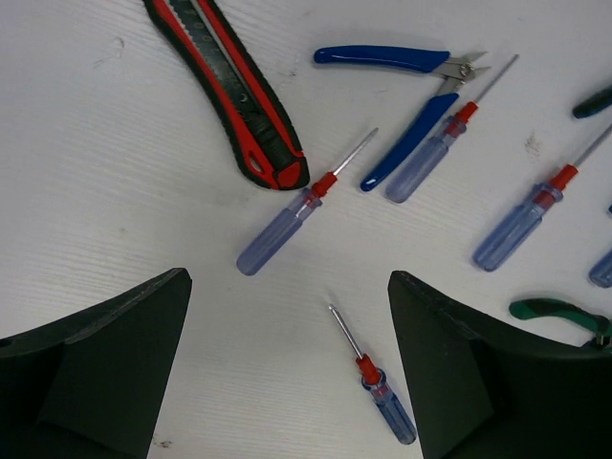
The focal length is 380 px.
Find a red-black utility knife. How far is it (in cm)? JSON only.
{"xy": [235, 91], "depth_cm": 20.6}
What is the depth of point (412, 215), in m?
0.272
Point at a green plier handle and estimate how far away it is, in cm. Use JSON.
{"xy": [559, 312], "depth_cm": 31.8}
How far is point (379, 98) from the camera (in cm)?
24.2
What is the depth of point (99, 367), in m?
0.085
